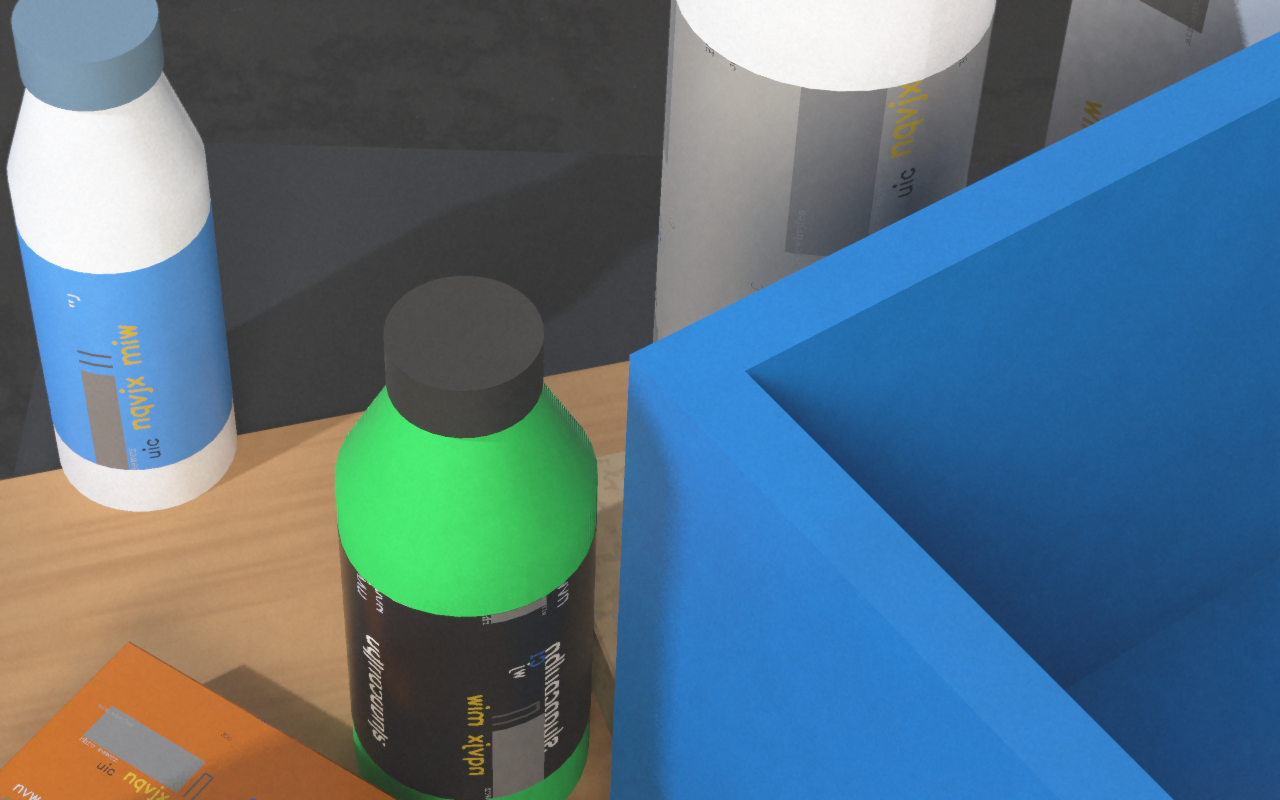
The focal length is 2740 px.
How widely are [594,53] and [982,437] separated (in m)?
1.34

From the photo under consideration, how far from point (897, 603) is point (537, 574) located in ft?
0.41

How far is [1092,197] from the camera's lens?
0.49 meters

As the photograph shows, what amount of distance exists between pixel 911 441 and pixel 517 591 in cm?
8.4

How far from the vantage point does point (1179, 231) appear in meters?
0.51

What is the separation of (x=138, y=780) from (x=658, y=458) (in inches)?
6.42

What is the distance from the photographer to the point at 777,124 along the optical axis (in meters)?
0.57

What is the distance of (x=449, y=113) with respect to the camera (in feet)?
5.87

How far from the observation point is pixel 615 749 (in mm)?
536

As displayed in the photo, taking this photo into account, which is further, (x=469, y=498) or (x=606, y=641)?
(x=606, y=641)

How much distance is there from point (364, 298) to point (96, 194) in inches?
5.31

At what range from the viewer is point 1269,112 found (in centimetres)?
50.6

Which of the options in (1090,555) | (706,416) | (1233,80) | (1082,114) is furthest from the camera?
(1082,114)

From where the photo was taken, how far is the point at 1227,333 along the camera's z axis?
1.817ft

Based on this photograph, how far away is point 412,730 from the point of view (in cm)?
56.4

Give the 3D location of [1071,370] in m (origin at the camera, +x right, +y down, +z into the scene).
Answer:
(0.083, -0.006, 0.523)

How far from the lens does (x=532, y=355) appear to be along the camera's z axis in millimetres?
508

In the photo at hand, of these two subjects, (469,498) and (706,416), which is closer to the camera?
(706,416)

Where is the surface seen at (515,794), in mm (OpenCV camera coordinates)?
(-26, 84, 581)

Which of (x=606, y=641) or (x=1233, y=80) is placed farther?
(x=606, y=641)

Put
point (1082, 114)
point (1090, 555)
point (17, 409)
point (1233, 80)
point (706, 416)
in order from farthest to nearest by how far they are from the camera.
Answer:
point (17, 409)
point (1082, 114)
point (1090, 555)
point (1233, 80)
point (706, 416)

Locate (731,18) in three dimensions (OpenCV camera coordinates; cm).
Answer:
(1.9, -7.8, 56.0)

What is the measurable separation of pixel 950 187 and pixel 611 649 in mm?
126
